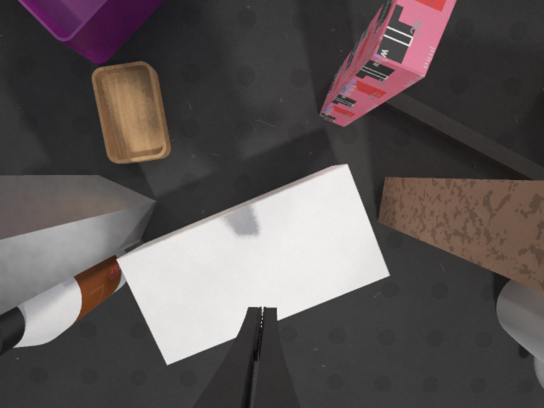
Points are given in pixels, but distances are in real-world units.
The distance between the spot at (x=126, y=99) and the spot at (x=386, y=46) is 19.9cm.
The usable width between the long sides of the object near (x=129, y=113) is 4.1cm.
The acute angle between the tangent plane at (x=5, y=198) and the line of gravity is 0°.
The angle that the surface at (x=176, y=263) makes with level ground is 0°.
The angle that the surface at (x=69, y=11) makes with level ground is 0°.
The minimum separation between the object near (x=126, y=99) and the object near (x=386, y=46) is 12.1cm.
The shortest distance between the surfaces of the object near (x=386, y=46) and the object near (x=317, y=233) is 3.2cm.
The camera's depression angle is 84°.
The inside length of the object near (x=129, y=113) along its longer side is 6.7cm.
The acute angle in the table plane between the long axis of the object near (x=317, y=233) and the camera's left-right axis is 22°.
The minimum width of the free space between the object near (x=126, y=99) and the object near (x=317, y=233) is 5.8cm.
